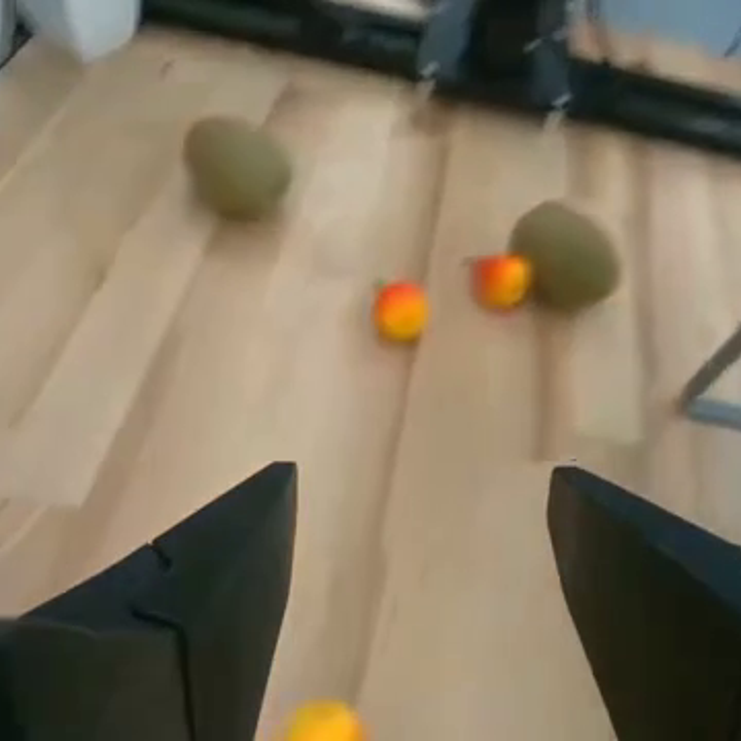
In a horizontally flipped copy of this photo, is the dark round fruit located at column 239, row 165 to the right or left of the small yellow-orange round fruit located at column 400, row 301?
Right.

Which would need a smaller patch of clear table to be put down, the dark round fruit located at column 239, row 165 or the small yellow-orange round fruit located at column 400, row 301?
The small yellow-orange round fruit.

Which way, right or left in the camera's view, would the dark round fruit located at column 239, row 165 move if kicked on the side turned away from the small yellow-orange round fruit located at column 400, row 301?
Right.

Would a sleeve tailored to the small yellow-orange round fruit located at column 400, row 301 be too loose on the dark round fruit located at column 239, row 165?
No.

